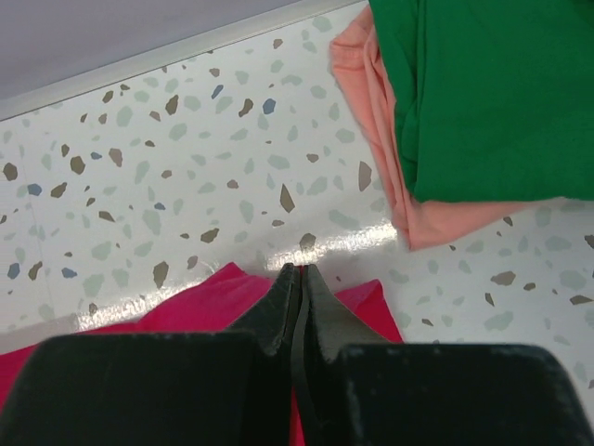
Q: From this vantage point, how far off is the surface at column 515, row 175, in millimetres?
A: 263 millimetres
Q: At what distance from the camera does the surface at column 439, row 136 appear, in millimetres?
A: 271 millimetres
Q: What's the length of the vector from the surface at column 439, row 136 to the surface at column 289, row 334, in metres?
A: 0.234 metres
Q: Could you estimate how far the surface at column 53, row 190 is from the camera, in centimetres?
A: 35.6 centimetres
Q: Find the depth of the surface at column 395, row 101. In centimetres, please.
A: 29.8 centimetres
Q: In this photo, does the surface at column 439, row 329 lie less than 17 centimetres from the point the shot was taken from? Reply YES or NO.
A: NO
